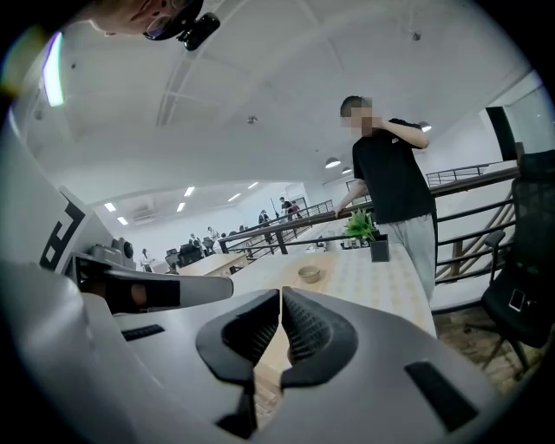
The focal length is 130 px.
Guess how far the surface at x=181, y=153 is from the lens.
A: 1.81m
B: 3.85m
A
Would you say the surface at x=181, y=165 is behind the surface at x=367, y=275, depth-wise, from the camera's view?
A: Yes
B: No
A
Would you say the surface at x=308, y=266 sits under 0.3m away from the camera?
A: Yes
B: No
B
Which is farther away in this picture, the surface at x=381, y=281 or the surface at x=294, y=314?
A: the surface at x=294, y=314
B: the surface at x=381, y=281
B
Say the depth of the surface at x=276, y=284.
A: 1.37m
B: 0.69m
B
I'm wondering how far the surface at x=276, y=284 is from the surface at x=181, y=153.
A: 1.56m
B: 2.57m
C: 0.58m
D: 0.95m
B
